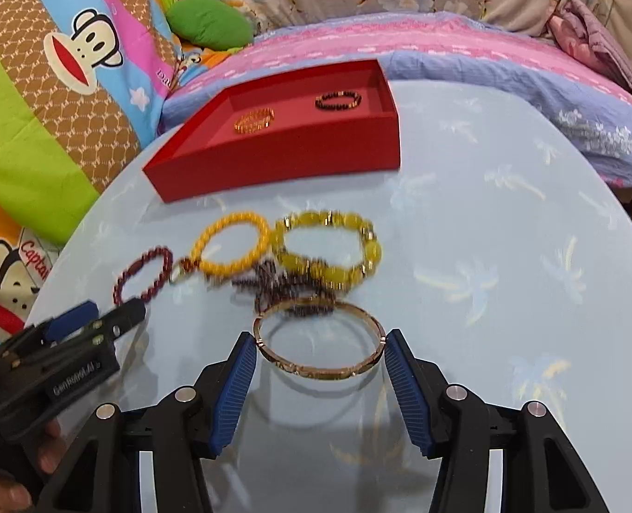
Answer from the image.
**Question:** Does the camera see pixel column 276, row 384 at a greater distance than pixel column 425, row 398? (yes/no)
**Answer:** yes

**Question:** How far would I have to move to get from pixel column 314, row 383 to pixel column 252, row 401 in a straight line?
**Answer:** approx. 1.3 in

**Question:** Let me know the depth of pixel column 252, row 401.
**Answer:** approx. 5.1 in

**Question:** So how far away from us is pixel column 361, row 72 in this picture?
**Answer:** approx. 13.8 in

